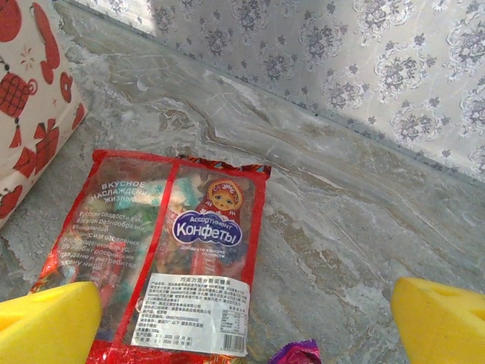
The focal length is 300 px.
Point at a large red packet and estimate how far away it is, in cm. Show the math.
Pixel: (161, 230)
Edges: (52, 248), (253, 274)
Size in pixels = sqrt((253 - 52)^2 + (274 - 248)^2) = 203 px
Physical size: about 19.1 cm
Depth = focal length * physical size / size in pixels = 300 * 19.1 / 203 = 28.2 cm
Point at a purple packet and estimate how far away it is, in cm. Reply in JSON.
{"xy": [304, 352], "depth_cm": 24.4}
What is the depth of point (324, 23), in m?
0.397
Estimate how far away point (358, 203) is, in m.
0.382
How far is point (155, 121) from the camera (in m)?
0.432
